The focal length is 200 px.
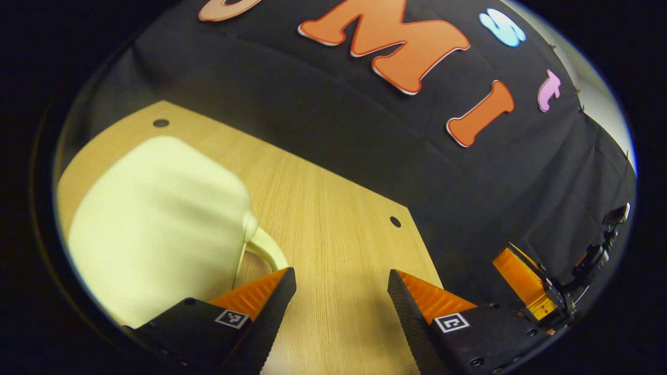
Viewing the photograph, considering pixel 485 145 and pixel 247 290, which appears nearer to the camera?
pixel 247 290

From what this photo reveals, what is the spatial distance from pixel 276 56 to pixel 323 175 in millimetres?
437

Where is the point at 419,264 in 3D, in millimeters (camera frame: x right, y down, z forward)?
(271, 282, 525)

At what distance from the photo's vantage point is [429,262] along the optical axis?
56.3 centimetres

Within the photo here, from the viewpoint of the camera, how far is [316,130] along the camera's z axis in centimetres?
54.1

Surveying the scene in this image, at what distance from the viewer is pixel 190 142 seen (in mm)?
412

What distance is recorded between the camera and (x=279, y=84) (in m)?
0.421

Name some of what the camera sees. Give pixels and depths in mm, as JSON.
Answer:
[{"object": "bench", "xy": [334, 236], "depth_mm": 449}]

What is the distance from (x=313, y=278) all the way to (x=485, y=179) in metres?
0.723

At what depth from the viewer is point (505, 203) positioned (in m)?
0.510

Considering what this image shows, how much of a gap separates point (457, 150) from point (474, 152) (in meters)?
0.079

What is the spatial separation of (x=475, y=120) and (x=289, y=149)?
0.612m

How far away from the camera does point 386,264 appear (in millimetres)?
456

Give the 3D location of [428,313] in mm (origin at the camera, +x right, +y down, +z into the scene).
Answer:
(48, 75, 70)

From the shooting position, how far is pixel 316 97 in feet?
1.491

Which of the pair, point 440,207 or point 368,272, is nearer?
point 368,272

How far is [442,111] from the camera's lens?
450 millimetres

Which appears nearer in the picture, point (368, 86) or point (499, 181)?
point (368, 86)
